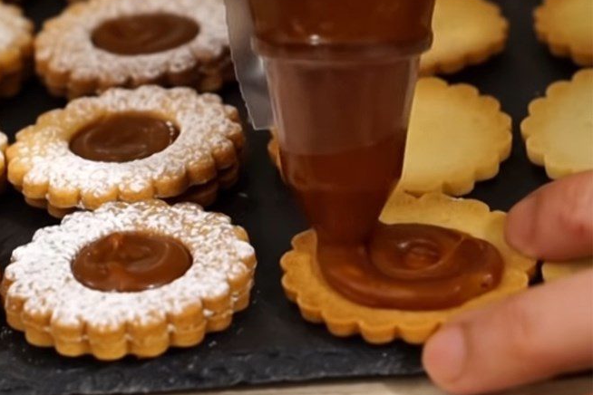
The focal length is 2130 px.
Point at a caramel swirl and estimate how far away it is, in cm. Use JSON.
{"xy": [413, 268], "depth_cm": 51.2}
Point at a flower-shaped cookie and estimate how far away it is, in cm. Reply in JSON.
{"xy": [130, 279], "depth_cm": 51.9}
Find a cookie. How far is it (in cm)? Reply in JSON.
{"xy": [403, 319], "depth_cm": 50.2}
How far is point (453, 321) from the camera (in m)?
0.491
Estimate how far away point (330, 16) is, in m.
0.458
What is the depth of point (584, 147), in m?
0.571
